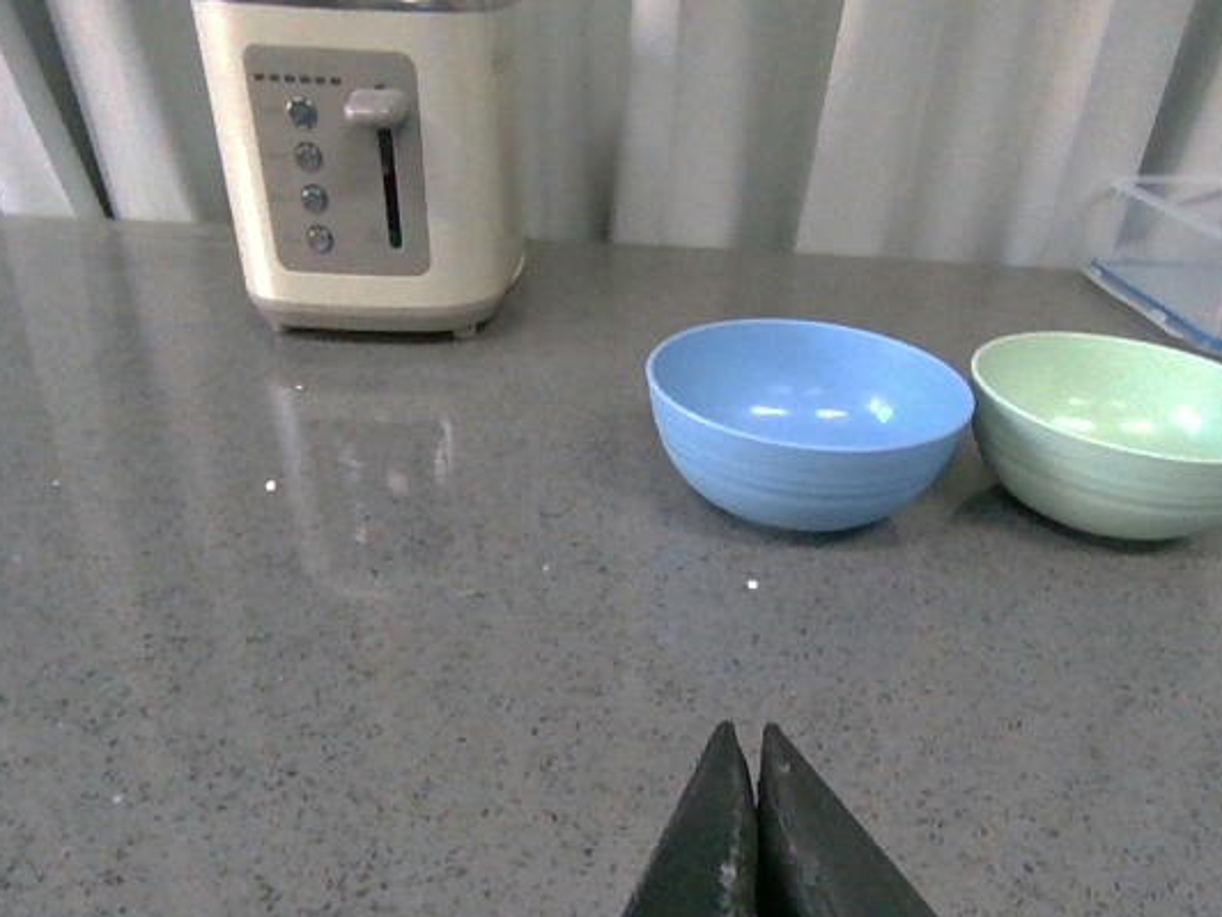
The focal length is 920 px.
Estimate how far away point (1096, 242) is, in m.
0.745
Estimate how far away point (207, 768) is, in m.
0.260
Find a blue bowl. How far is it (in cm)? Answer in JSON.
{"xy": [809, 424], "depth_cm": 43.5}
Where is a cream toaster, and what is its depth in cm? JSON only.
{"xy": [366, 162], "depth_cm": 47.4}
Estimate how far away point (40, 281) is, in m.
0.621
